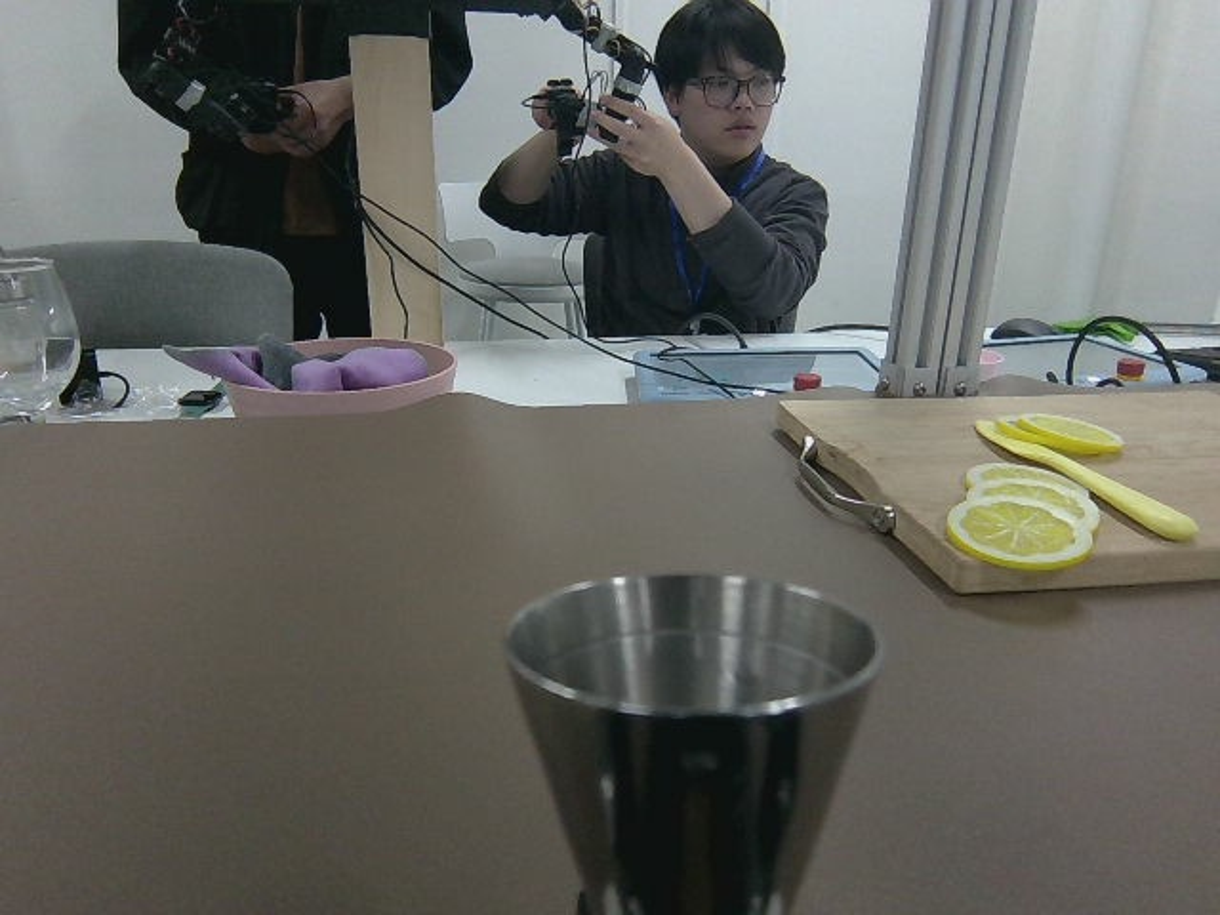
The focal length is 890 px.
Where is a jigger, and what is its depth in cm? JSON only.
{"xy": [710, 828], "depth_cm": 14.7}
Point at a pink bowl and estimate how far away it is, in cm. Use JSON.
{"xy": [252, 401], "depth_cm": 68.8}
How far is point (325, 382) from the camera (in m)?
0.710
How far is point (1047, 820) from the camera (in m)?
0.255
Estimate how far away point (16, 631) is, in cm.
34.1
